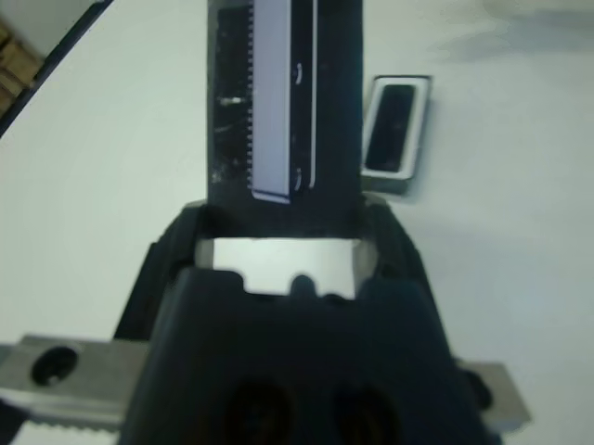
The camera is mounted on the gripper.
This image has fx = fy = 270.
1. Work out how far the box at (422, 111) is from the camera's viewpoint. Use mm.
224 mm
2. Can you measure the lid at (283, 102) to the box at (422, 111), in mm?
180 mm
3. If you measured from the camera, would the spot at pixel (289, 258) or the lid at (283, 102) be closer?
the lid at (283, 102)
